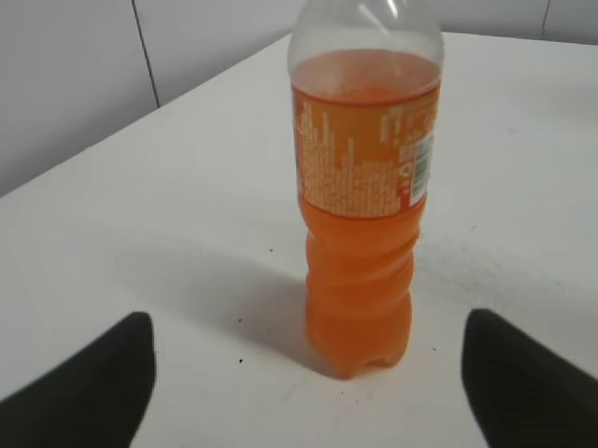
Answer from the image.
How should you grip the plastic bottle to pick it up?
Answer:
Gently around its sides, keeping it upright
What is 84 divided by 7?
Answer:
12
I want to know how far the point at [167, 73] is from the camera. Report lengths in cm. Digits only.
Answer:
60.2
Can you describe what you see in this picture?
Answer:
A clear plastic bottle of orange drink with an orange label stands on a pale surface, with two dark, blurry gripper fingers at the bottom corners.
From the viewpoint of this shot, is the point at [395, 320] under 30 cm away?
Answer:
Yes
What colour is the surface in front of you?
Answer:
White or pale grey
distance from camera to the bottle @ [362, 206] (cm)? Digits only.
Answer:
20.0
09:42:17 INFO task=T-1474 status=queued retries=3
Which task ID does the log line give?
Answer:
T-1474
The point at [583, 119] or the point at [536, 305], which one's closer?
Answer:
point at [536, 305]
